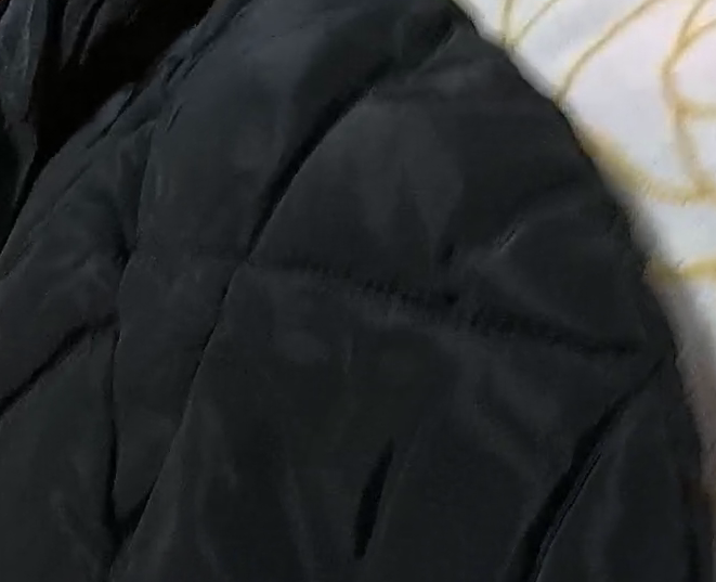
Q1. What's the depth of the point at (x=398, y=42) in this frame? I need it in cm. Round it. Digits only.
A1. 15

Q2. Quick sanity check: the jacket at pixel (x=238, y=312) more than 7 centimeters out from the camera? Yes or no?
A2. Yes.

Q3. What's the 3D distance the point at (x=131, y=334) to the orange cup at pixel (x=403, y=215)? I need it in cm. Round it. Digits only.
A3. Not found.

